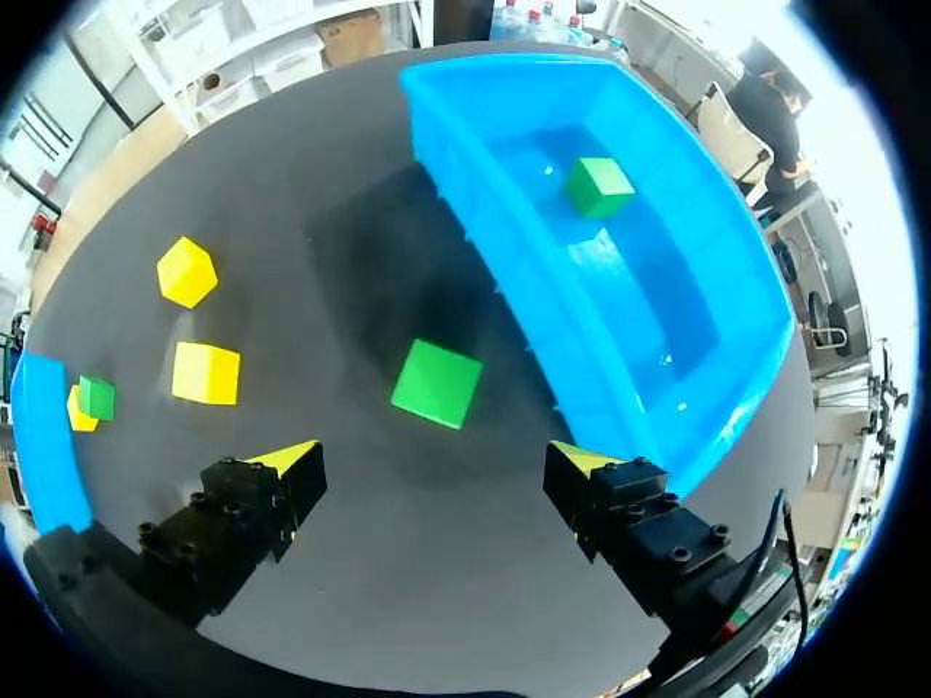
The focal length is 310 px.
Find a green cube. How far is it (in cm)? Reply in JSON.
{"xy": [438, 381], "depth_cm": 12.3}
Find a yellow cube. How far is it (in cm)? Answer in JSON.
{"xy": [205, 377], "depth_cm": 12.0}
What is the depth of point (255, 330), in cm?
15.3
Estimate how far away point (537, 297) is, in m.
0.117
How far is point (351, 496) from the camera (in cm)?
13.8
